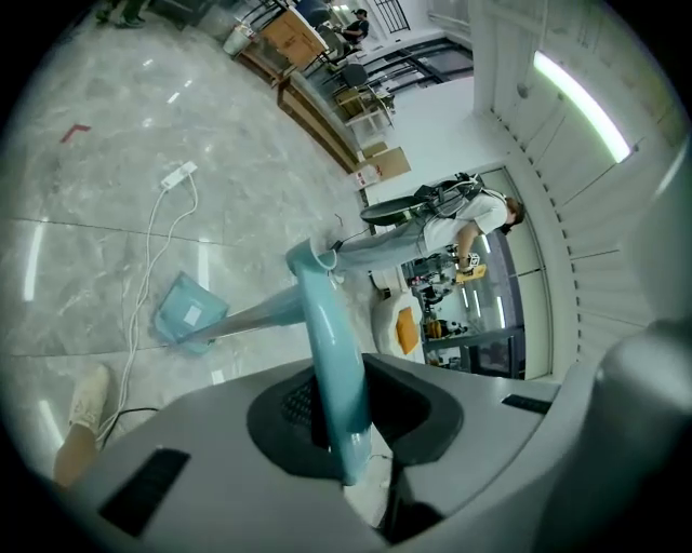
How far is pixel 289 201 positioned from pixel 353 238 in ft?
3.278

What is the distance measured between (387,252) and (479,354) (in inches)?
99.81

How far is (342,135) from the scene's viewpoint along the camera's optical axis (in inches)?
81.23

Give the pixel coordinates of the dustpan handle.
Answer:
[330,355]

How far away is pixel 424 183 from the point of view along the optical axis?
7.485 ft

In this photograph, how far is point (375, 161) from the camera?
2.606 metres

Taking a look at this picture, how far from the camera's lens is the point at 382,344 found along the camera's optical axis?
5.657 feet

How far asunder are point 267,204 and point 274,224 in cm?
13.3

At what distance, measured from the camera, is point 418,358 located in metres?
2.206

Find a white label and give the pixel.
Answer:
[190, 317]

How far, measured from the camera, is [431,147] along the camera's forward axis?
85.67 inches

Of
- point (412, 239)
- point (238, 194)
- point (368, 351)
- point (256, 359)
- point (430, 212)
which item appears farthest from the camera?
point (368, 351)

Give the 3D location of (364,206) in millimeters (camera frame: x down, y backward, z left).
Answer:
(-1207, -2741, -323)

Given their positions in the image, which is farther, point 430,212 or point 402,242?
point 402,242

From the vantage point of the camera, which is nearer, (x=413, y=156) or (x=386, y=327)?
(x=386, y=327)

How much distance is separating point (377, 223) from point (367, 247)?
0.234 metres

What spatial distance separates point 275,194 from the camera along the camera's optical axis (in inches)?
38.34

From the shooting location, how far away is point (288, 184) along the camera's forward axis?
43.73 inches

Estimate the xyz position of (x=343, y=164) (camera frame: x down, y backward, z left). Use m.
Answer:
(-1.703, -2.233, 0.049)
